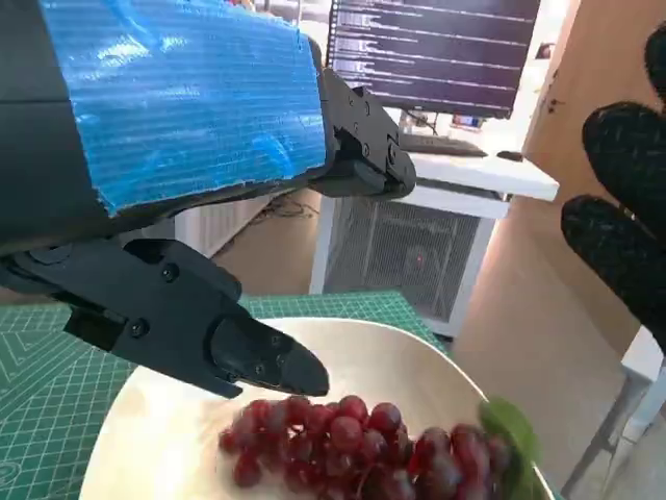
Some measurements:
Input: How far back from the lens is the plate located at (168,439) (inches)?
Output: 10.0 inches
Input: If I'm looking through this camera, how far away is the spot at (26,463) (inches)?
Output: 9.7 inches
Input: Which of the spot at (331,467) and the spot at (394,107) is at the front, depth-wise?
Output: the spot at (331,467)
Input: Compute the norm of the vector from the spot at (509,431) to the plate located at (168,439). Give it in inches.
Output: 8.3 inches
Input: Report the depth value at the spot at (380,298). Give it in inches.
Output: 19.2 inches
